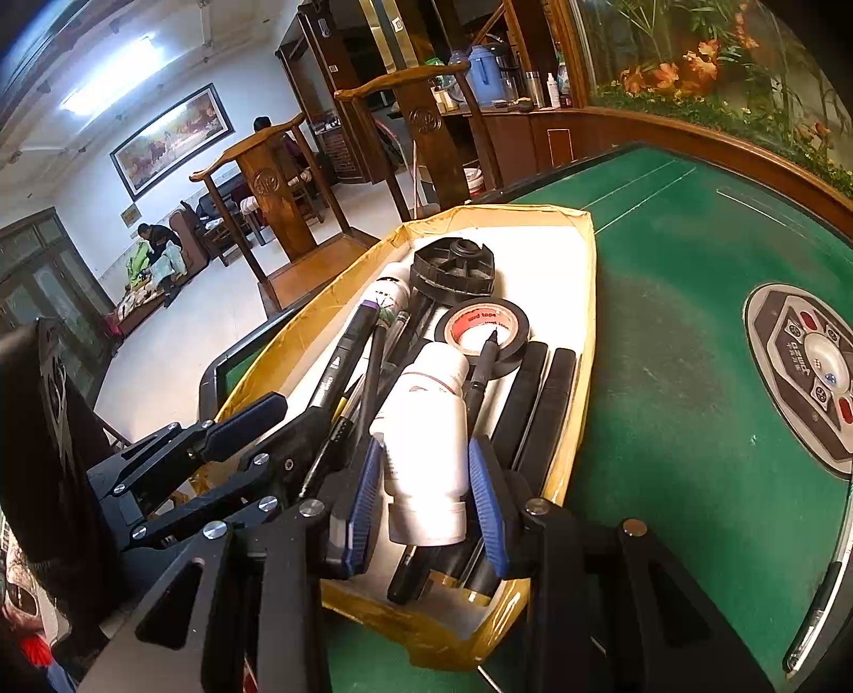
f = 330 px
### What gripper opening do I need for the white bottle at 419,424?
roughly 3.0 cm

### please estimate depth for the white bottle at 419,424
roughly 11.4 cm

